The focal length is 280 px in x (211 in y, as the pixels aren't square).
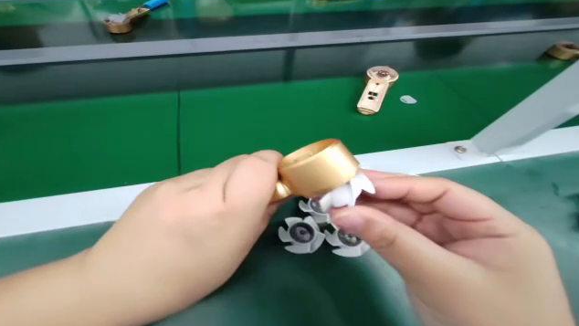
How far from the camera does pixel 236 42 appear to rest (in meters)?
0.80

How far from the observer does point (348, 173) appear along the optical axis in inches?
6.17

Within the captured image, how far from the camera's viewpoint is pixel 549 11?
63.81 inches

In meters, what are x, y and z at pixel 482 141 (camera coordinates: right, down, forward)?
(0.213, -0.035, 0.343)

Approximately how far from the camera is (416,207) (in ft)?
0.64

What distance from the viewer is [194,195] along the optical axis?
154 millimetres

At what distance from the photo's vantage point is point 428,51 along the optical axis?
4.962ft

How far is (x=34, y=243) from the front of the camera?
0.735ft

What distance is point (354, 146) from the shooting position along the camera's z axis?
35.9cm

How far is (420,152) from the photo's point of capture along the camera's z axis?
341mm
